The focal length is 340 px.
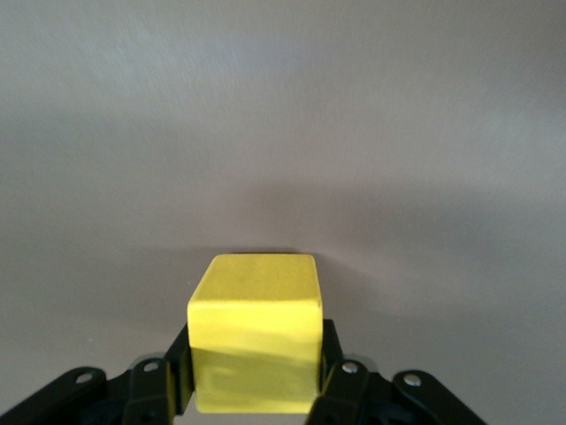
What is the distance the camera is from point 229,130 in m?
0.17

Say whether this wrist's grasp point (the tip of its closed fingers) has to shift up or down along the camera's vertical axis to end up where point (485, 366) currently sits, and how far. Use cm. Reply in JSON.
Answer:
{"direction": "down", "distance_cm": 2.4}

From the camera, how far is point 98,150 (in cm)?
17.2

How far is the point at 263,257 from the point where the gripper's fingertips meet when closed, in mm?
39

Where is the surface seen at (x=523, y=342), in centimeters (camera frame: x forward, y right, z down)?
(18.3, 12.9, 6.9)

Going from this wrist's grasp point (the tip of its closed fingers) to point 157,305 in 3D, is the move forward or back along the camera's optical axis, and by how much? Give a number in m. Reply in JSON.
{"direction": "forward", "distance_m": 0.026}

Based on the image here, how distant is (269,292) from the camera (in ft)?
0.44

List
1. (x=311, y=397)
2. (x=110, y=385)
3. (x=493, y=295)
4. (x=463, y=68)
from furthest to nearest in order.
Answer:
1. (x=493, y=295)
2. (x=463, y=68)
3. (x=311, y=397)
4. (x=110, y=385)

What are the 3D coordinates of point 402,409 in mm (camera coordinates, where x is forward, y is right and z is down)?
(100, 35, 58)

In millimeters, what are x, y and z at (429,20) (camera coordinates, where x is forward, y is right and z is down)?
(152, 65, -86)

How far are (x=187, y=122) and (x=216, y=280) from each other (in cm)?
7.8

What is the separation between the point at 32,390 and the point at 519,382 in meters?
0.29

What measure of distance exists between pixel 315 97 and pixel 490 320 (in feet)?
0.49

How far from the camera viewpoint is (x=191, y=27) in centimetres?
15.7

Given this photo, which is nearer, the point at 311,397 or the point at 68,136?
the point at 311,397

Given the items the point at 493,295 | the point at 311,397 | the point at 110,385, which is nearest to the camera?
the point at 110,385

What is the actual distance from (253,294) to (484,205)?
4.80 inches

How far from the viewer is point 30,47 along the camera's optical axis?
0.16m

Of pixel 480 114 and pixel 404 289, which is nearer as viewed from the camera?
pixel 480 114

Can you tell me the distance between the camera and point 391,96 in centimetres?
16.0

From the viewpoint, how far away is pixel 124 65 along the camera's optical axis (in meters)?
0.16

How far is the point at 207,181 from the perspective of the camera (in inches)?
6.81

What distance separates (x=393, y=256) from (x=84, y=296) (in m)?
0.17

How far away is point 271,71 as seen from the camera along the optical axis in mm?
160

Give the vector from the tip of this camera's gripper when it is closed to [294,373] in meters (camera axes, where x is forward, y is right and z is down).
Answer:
(-0.032, 0.015, 0.002)

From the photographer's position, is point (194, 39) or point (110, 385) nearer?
point (110, 385)

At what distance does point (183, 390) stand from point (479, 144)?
0.17 meters
